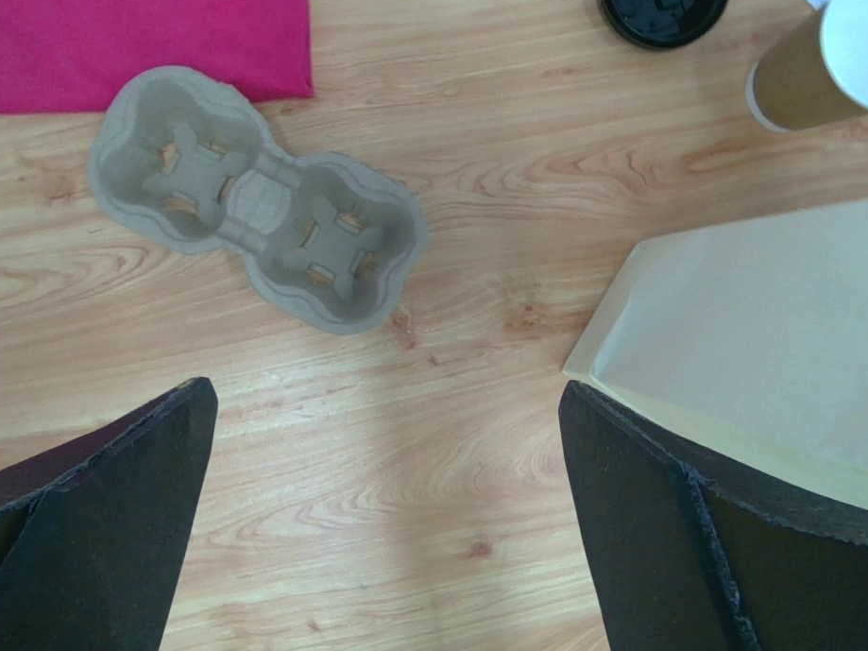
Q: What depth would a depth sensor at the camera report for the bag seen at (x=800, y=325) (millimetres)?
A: 249mm or so.
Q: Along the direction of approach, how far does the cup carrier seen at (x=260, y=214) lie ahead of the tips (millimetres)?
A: Around 215mm forward.
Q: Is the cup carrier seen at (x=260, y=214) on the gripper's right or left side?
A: Left, no doubt.
